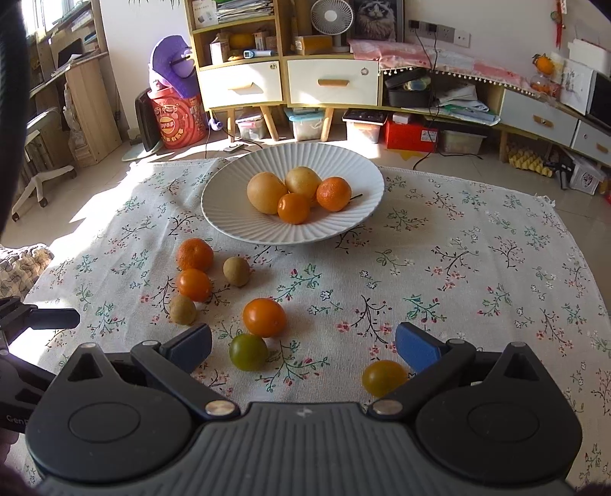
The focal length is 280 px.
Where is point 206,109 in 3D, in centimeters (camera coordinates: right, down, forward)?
(-43.4, -67.6, 110.3)

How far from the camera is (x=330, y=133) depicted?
1191 mm

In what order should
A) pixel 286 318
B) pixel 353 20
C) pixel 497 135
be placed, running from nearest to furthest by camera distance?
1. pixel 286 318
2. pixel 353 20
3. pixel 497 135

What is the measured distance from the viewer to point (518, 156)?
101.7 cm

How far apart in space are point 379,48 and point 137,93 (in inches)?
54.78

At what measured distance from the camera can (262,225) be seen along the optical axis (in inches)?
11.57

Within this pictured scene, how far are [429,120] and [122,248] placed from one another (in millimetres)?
1158

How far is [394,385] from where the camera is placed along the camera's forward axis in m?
0.169

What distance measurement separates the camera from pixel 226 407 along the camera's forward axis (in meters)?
0.055

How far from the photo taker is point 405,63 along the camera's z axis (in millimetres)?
830

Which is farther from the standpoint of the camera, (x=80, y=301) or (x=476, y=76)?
(x=476, y=76)

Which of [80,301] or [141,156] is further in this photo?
[141,156]

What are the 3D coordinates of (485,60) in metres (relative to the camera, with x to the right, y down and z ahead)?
(0.796, -0.865, 0.813)

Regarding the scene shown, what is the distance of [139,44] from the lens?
1.039 meters

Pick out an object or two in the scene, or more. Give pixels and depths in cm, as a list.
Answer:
- small yellow tomato (384, 377): 17.2 cm

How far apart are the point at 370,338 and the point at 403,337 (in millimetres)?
95

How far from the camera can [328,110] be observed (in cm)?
107.3

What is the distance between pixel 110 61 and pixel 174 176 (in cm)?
160.7
